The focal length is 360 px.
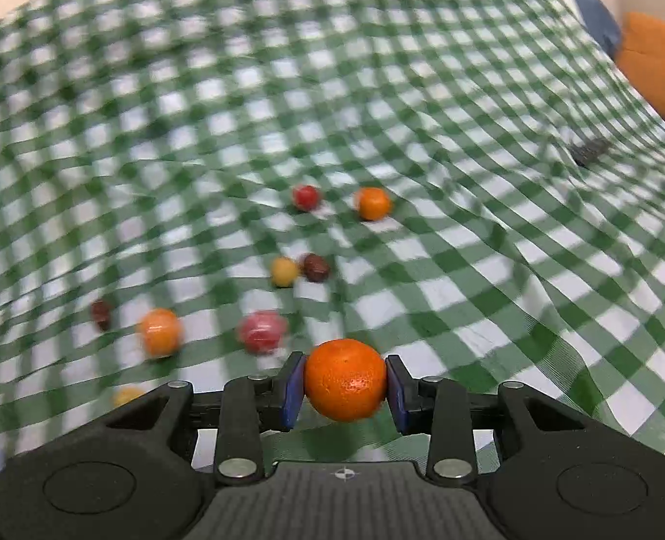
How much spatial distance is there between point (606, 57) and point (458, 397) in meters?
0.98

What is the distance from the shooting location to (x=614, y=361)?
0.646ft

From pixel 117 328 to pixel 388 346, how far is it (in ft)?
0.83

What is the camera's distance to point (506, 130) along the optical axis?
0.50 meters

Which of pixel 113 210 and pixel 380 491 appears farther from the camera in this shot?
pixel 113 210

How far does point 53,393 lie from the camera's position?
242 millimetres

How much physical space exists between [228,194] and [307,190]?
0.11 m

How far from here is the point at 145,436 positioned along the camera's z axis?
63mm

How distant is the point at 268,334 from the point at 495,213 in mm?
280

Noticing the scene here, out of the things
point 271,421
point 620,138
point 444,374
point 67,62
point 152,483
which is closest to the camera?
point 152,483

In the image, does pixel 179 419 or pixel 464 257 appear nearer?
pixel 179 419

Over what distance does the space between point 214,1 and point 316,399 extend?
59.1 cm

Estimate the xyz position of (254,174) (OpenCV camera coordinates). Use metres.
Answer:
(-0.106, -0.129, 0.477)

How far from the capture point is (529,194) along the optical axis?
390mm

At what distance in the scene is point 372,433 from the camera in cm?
19.5

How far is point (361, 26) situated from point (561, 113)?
37.8 centimetres

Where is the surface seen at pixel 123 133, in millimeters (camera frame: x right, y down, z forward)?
(-311, -202, 451)

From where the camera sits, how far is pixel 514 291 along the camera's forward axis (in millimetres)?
273

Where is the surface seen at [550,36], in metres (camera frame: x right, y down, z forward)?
(0.458, -0.504, 0.559)

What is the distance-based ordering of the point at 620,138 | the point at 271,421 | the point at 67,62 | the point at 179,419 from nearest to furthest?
the point at 179,419 → the point at 271,421 → the point at 67,62 → the point at 620,138

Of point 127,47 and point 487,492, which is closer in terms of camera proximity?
point 487,492

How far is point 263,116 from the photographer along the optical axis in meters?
0.51

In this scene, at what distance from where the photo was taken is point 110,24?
0.38m
